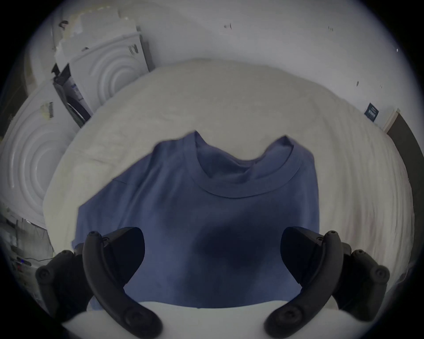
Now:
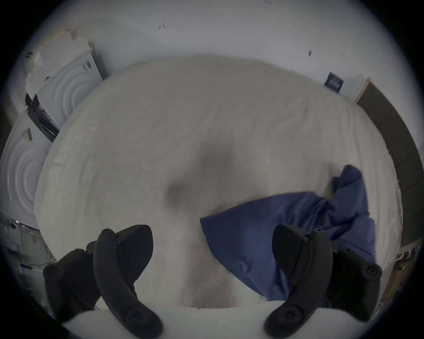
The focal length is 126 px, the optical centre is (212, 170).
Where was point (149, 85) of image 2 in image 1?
[247, 87]
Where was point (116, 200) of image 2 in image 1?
hidden
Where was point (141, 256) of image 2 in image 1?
on the gripper
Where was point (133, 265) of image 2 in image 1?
on the gripper
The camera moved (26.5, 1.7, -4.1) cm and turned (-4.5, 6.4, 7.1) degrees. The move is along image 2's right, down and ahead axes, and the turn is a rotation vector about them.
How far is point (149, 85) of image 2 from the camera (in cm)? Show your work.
Match in image 1: (247, 87)
Lens distortion: too large to triangulate
Estimated depth ≈ 34.9 cm
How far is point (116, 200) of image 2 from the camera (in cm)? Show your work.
Match in image 1: hidden, so can't triangulate
Estimated depth ≈ 17.8 cm
